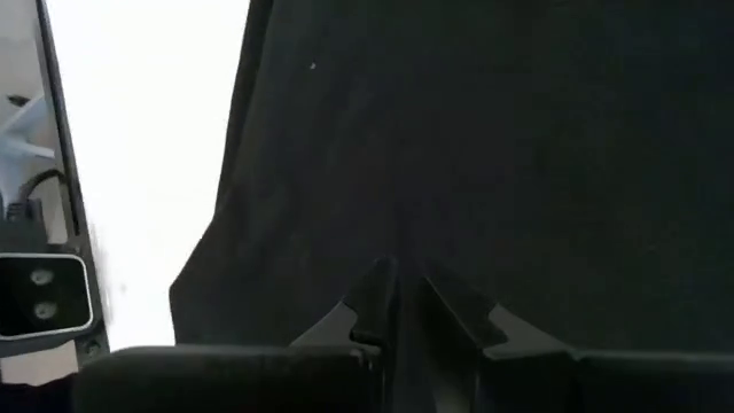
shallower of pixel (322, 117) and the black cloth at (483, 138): the black cloth at (483, 138)
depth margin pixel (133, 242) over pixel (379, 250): 0.069 m
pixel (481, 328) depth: 0.064 m
